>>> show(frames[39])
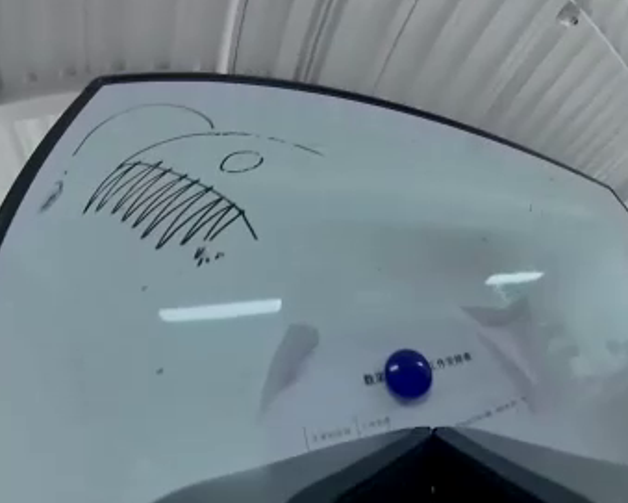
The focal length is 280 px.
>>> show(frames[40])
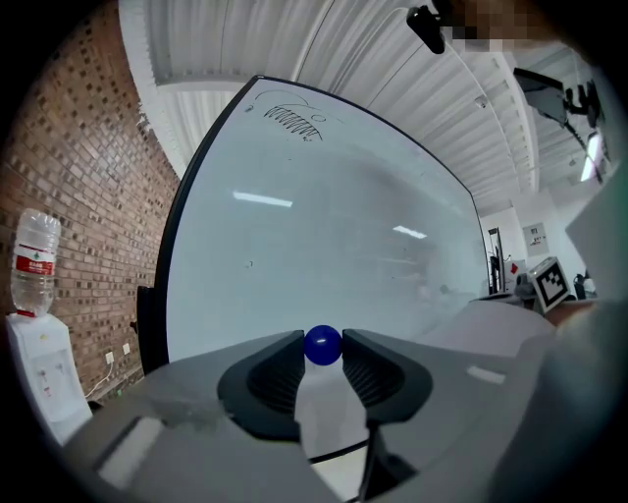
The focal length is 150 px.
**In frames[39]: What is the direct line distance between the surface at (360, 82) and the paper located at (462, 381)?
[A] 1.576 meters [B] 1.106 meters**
A

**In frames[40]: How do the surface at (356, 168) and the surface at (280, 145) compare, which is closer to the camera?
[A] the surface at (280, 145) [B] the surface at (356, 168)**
A

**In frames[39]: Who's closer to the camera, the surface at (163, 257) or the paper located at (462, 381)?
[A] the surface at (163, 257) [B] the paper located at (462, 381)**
B

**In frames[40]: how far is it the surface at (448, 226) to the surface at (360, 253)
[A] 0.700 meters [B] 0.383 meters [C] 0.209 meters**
B

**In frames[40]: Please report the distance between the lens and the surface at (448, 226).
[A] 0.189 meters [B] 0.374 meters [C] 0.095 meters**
B

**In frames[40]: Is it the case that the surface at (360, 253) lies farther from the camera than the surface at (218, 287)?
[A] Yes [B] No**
A

